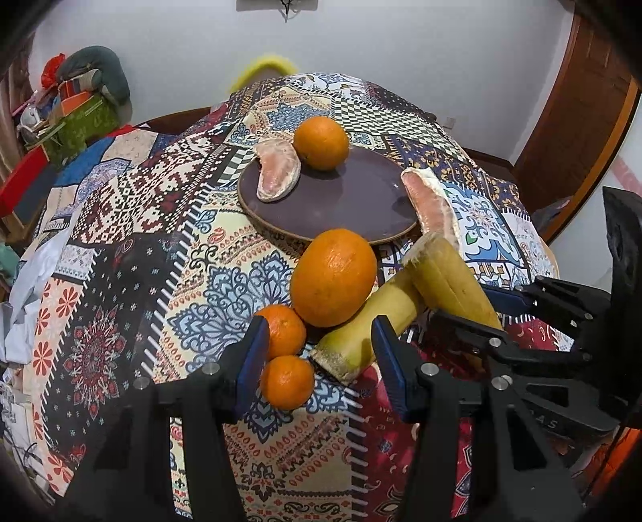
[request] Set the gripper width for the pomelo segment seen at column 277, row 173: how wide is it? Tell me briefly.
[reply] About 4.4 cm across.
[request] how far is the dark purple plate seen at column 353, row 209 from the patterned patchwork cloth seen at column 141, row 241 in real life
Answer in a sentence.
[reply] My estimate is 20.9 cm.
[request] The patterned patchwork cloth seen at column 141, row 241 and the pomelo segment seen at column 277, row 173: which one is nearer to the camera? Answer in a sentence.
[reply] I'd say the patterned patchwork cloth.
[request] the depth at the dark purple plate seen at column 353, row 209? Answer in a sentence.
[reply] That's 24.2 cm.
